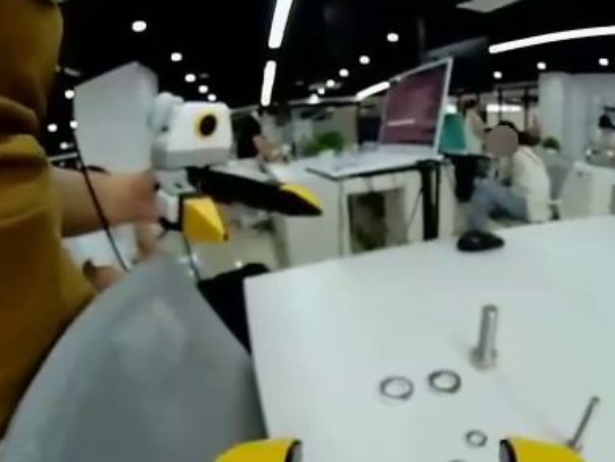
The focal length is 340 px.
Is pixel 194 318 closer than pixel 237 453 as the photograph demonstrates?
No

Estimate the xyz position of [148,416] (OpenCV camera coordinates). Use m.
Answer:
(-0.118, 0.117, 0.189)

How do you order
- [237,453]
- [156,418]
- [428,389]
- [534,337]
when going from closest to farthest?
[237,453] → [156,418] → [428,389] → [534,337]

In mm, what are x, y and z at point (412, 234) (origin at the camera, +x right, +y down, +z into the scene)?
(778, 14, 2442)

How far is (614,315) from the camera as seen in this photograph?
1.046 ft

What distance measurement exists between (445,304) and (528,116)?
466.3 cm

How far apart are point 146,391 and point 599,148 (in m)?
4.255

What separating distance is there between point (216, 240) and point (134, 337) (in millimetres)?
101

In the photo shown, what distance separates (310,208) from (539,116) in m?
4.832

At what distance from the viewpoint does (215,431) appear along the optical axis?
9.39 inches

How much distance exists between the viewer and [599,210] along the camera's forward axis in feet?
7.248

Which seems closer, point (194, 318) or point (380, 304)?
point (194, 318)

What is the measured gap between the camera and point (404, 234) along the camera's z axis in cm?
251.6

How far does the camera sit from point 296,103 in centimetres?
497.4

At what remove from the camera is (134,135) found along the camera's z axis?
140.50 inches

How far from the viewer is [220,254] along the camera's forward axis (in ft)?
11.050

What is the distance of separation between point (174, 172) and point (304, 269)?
0.368 meters

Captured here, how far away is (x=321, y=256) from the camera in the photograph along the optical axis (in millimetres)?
2487

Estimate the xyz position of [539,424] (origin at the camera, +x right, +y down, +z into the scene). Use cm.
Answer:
(19.2, 16.2, 20.1)

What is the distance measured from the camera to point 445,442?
0.705 ft

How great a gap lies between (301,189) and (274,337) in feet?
0.667

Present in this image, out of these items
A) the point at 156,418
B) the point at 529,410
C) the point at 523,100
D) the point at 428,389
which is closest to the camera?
the point at 156,418
